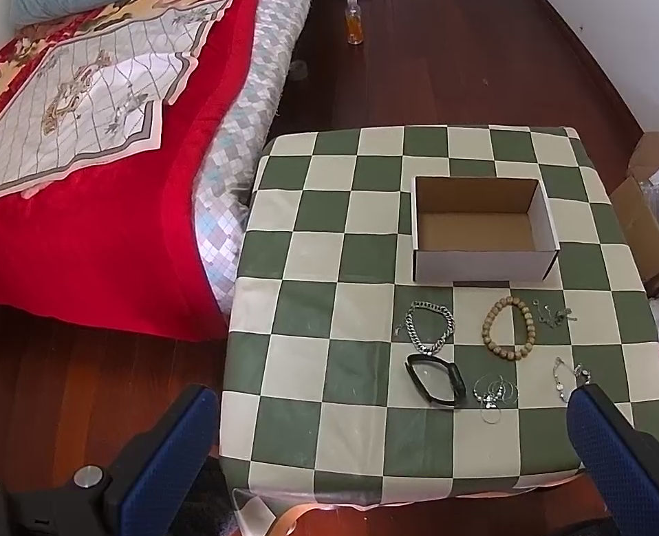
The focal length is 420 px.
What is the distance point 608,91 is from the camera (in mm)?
1280

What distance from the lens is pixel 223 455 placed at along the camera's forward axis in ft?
1.45

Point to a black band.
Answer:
(435, 380)

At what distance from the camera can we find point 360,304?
1.707 ft

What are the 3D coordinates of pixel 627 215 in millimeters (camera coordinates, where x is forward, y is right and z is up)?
(866, 745, 133)

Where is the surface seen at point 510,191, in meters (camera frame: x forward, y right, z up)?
(0.526, 0.241, 0.104)

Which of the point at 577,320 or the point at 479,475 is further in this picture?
the point at 577,320

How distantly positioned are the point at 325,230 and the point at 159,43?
31.34 inches

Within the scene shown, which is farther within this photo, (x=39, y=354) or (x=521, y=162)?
(x=39, y=354)

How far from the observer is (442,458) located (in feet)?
1.33

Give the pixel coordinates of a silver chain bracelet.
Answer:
[428,328]

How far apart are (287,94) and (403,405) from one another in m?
1.37

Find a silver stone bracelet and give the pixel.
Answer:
(565, 376)

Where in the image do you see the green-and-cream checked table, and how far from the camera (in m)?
[320,347], 0.498 m

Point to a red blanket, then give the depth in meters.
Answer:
[65,141], 0.782 meters

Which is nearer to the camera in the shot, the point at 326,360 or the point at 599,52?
the point at 326,360

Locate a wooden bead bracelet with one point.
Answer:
[509,328]

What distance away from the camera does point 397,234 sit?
56.9cm

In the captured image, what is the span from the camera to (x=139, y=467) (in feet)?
0.26

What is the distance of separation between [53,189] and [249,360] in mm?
520

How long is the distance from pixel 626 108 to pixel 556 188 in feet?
3.45

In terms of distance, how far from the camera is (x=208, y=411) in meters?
0.11

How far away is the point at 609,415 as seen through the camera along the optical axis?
0.08 metres
